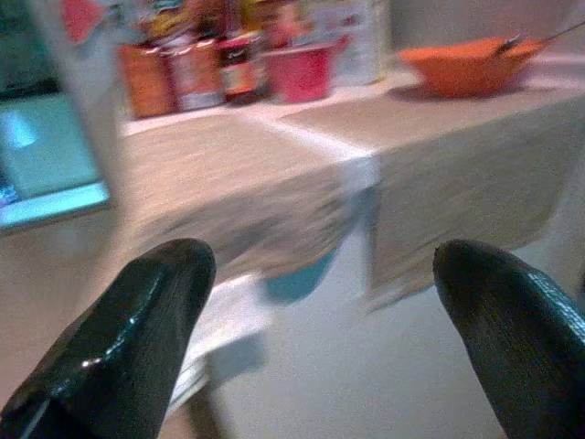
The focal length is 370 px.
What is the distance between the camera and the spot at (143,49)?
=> Roughly 63.1 centimeters.
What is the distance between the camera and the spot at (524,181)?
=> Roughly 49.6 centimeters.
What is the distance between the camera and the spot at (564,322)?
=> Roughly 6.2 centimeters.
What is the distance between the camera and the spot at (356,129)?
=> Roughly 43.3 centimeters.
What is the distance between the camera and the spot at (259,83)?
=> Roughly 67.4 centimeters.
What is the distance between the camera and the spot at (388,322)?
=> Roughly 51.0 centimeters.
